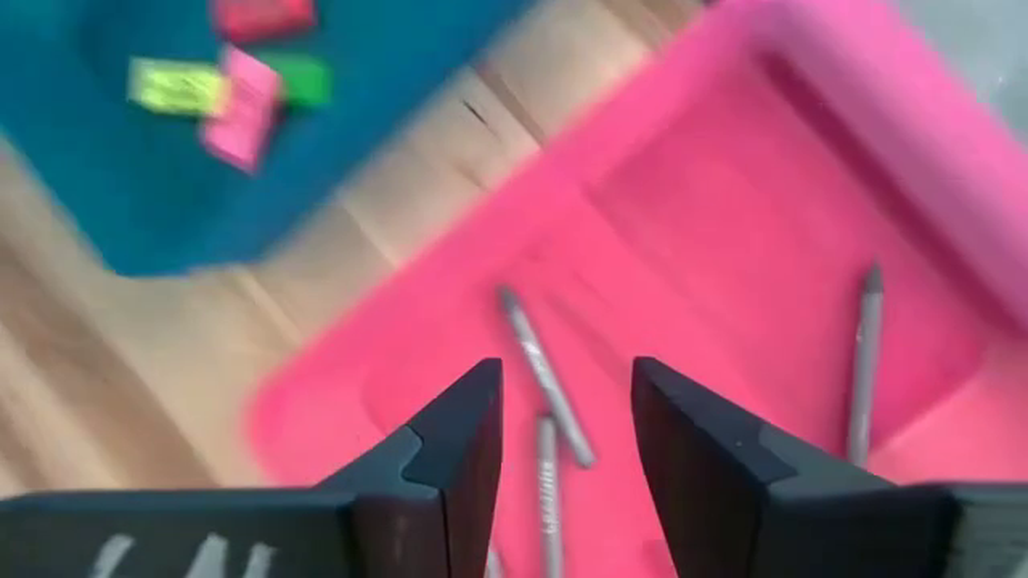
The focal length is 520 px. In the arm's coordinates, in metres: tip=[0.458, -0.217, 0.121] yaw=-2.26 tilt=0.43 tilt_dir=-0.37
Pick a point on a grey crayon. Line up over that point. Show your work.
Grey crayon: at (543, 371)
Where the gripper would land: (588, 344)
Error right in the picture ~ -0.020 m
Error up in the picture ~ -0.011 m
Picture right, in the arm's axes = (cos(yaw), sin(yaw)) = (cos(-2.26), sin(-2.26)) = (-0.636, -0.772)
Picture up, in the arm's axes = (-sin(yaw), cos(yaw)) = (0.772, -0.636)
Move = error right * picture right + error up * picture up = -0.020 * (-0.636, -0.772) + (-0.011) * (0.772, -0.636) = (0.004, 0.022) m
Target = tip + move = (0.458, -0.217) + (0.004, 0.022) = (0.462, -0.195) m
Length of the move = sqrt(0.004**2 + 0.022**2) = 0.022 m
Lined up already (within 0.02 m)? 0.022 >= 0.02, so no
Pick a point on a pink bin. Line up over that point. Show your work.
Pink bin: at (794, 158)
Where the gripper would land: (588, 344)
Error right in the picture ~ 0.089 m
Error up in the picture ~ 0.082 m
Picture right, in the arm's axes = (cos(yaw), sin(yaw)) = (cos(-2.26), sin(-2.26)) = (-0.636, -0.772)
Picture up, in the arm's axes = (-sin(yaw), cos(yaw)) = (0.772, -0.636)
Move = error right * picture right + error up * picture up = 0.089 * (-0.636, -0.772) + 0.082 * (0.772, -0.636) = (0.007, -0.121) m
Target = tip + move = (0.458, -0.217) + (0.007, -0.121) = (0.465, -0.338) m
Length of the move = sqrt(0.007**2 + (-0.121)**2) = 0.121 m
Lined up already (within 0.02 m)? 0.121 >= 0.02, so no
